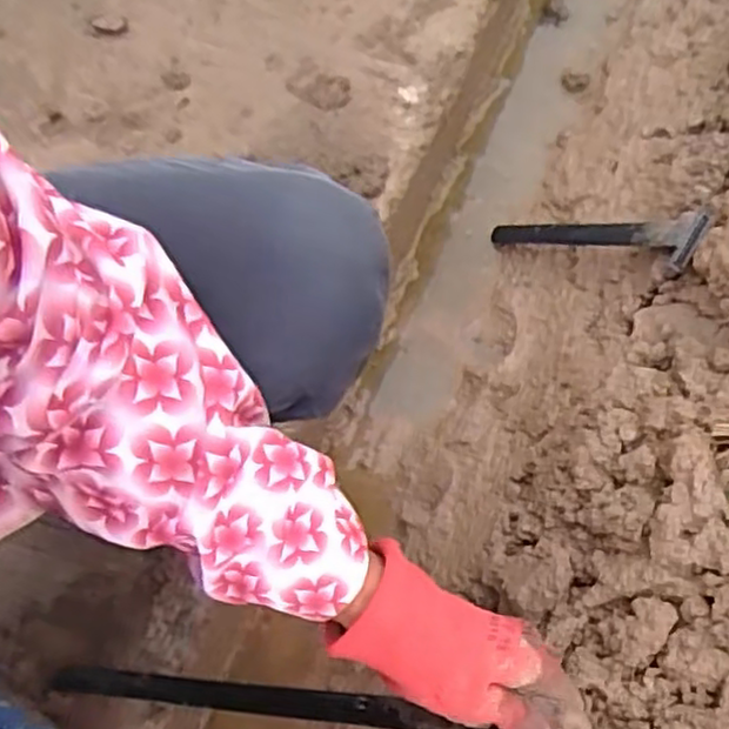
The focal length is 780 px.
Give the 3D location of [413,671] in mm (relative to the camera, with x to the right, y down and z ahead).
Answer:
(25, 158, 385)

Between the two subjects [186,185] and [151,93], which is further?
[151,93]

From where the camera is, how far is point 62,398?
1.092ft

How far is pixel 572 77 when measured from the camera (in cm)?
85.8

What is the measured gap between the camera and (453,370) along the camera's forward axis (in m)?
0.762

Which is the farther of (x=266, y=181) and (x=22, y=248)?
(x=266, y=181)

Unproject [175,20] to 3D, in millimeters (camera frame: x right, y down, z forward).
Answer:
(-171, -324, 886)

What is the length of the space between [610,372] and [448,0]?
1.431 feet

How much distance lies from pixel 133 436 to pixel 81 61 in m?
0.654

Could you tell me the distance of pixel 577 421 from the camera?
57.9cm

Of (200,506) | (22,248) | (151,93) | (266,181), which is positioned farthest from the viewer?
(151,93)

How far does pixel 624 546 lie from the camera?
50.7cm

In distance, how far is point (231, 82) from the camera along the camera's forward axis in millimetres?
829

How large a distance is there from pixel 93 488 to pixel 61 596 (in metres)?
0.340

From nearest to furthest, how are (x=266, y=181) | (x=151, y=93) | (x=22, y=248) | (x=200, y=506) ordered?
1. (x=22, y=248)
2. (x=200, y=506)
3. (x=266, y=181)
4. (x=151, y=93)

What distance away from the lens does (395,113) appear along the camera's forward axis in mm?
786

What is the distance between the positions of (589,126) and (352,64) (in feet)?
0.779

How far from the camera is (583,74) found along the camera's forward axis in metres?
0.850

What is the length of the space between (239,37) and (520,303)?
1.229 feet

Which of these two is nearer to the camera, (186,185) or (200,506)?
(200,506)

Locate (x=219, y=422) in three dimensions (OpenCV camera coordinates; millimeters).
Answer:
(-60, 28, 358)

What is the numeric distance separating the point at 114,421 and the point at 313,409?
0.106 metres

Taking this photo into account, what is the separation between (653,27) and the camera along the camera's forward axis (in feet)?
2.718
